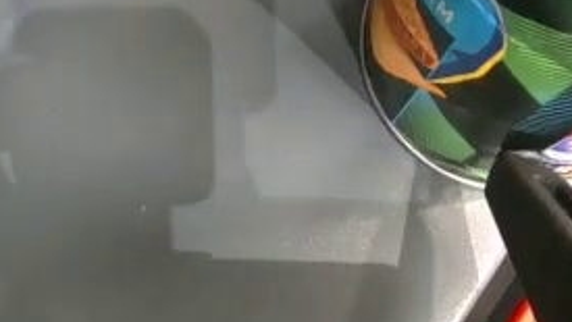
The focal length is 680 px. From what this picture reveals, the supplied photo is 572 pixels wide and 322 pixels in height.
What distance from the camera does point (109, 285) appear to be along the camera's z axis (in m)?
0.154

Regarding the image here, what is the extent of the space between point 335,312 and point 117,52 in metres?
0.081

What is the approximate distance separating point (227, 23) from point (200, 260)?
2.28 inches

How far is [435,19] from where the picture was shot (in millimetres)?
126

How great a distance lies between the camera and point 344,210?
160 mm

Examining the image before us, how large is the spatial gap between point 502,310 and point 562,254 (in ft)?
0.174

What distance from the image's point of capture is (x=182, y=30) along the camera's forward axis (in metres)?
0.168

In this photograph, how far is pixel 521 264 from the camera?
123 mm

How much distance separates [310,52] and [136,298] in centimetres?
7.1

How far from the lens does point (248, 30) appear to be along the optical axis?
169 mm

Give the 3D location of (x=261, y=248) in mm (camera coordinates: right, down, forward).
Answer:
(-6, 20, 157)

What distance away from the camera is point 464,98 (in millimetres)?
134

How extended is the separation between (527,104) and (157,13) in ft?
0.292

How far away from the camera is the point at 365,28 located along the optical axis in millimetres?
164

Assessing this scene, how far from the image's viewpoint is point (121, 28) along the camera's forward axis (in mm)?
167

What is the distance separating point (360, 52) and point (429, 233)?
4.5 centimetres

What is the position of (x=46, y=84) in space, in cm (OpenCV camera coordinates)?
(-5.9, -1.9, 16.4)

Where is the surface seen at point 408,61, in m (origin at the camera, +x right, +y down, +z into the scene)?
(0.023, -0.019, 0.143)
